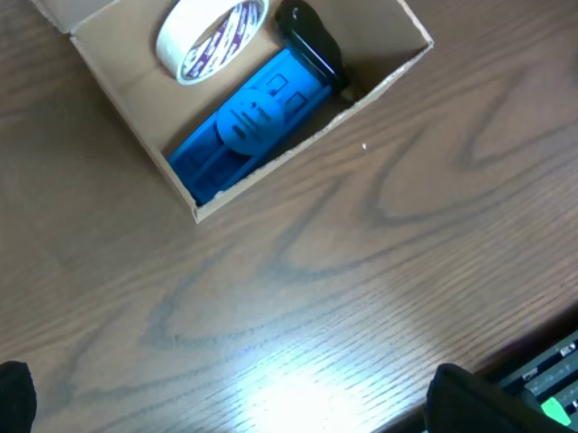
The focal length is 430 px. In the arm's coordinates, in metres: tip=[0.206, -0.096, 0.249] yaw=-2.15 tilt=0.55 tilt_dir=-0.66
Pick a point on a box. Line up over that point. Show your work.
Box: pixel (111, 25)
Where the gripper would land: (209, 305)
Error right in the picture ~ -0.069 m
Error up in the picture ~ 0.190 m
Picture right, in the arm's axes = (cos(yaw), sin(yaw)) = (cos(-2.15), sin(-2.15)) = (-0.547, -0.837)
Picture up, in the arm's axes = (-sin(yaw), cos(yaw)) = (0.837, -0.547)
Move = error right * picture right + error up * picture up = -0.069 * (-0.547, -0.837) + 0.190 * (0.837, -0.547) = (0.197, -0.046) m
Target = tip + move = (0.206, -0.096) + (0.197, -0.046) = (0.403, -0.142) m
Distance to move = sqrt(0.197**2 + (-0.046)**2) = 0.202 m
Already lined up (within 0.02 m)? 0.202 >= 0.02, so no
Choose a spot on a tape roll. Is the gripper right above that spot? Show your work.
Tape roll: pixel (199, 16)
Where the gripper would land: (209, 305)
Error right in the picture ~ -0.011 m
Error up in the picture ~ 0.186 m
Picture right, in the arm's axes = (cos(yaw), sin(yaw)) = (cos(-2.15), sin(-2.15)) = (-0.547, -0.837)
Picture up, in the arm's axes = (-sin(yaw), cos(yaw)) = (0.837, -0.547)
Move = error right * picture right + error up * picture up = -0.011 * (-0.547, -0.837) + 0.186 * (0.837, -0.547) = (0.162, -0.093) m
Target = tip + move = (0.206, -0.096) + (0.162, -0.093) = (0.368, -0.189) m
Distance to move = sqrt(0.162**2 + (-0.093)**2) = 0.187 m
Lined up (within 0.02 m)? 0.187 >= 0.02, so no
